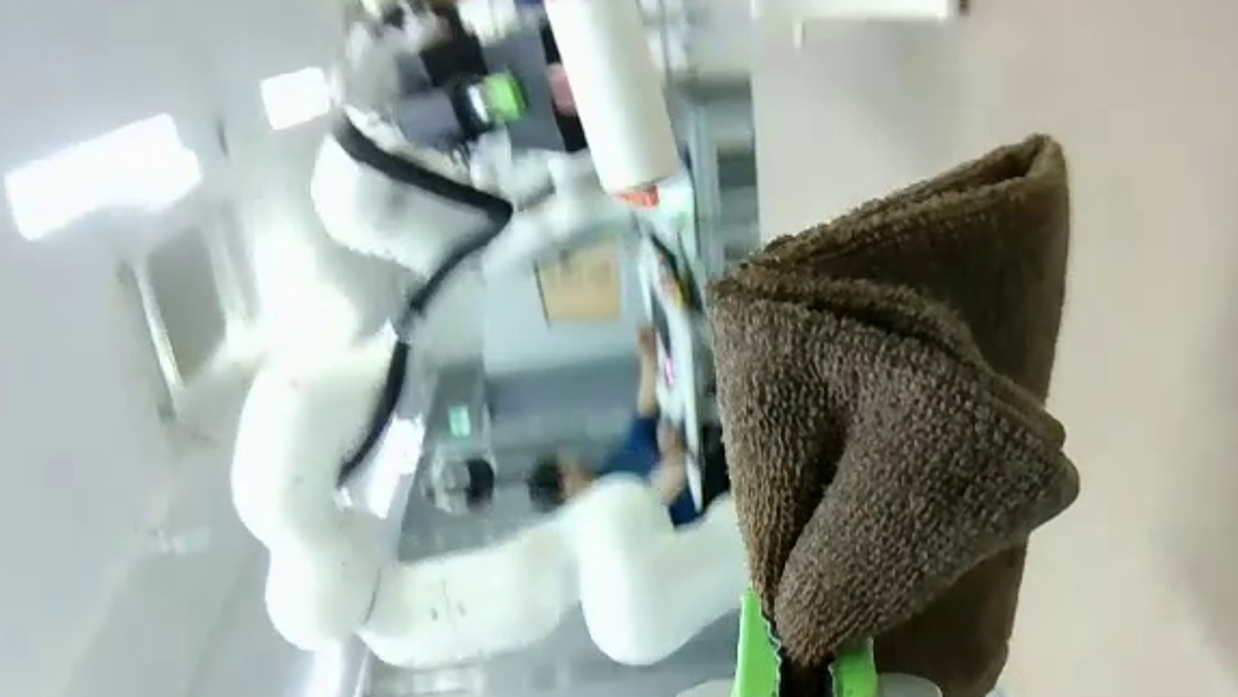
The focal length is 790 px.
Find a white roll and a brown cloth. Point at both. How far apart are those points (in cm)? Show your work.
White roll: at (600, 29), depth ~ 32.7 cm
Brown cloth: at (887, 339), depth ~ 11.0 cm
Offset in the image plane ~ 17.0 cm
Depth offset = 32.7 - 11.0 = 21.7 cm
Straight-line distance = sqrt(offset in the image plane**2 + depth offset**2) = sqrt(17.0**2 + 21.7**2) = 27.6 cm
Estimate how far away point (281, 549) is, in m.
0.675
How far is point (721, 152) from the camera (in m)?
2.139
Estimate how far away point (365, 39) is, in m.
0.490
